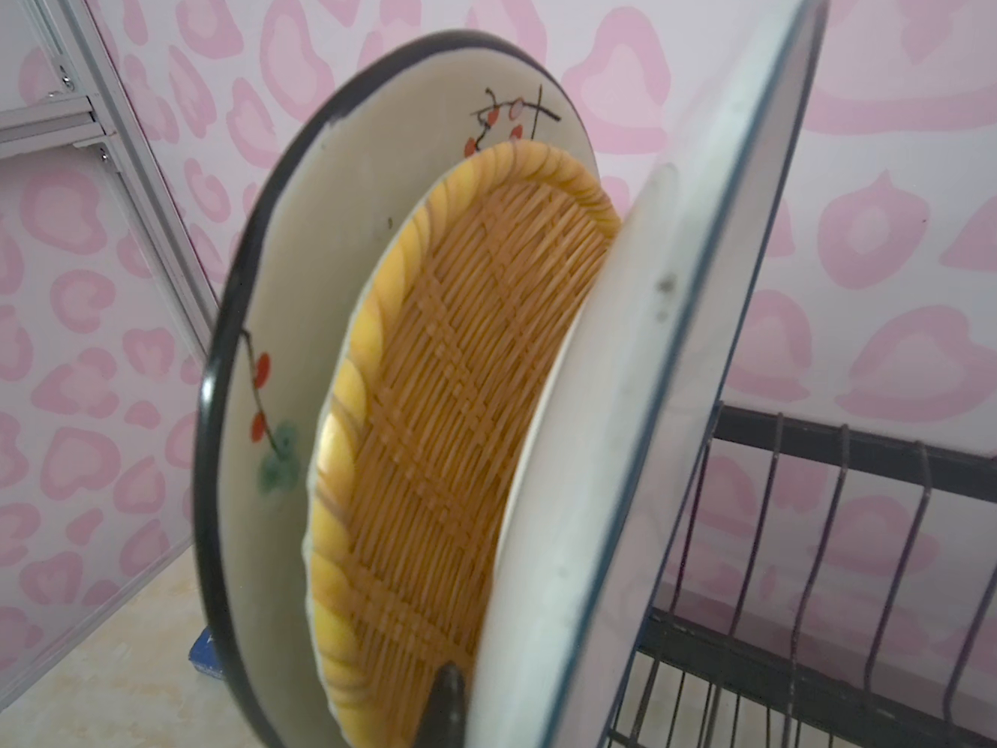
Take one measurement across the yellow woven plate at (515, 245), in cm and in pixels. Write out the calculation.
Actual size: about 12.8 cm
Edge pixels: (337, 718), (529, 141)
Apparent size = sqrt((529 - 337)^2 + (718 - 141)^2) = 608 px
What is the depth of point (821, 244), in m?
0.248
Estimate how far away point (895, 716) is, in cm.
28.9
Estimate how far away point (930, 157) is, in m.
0.212
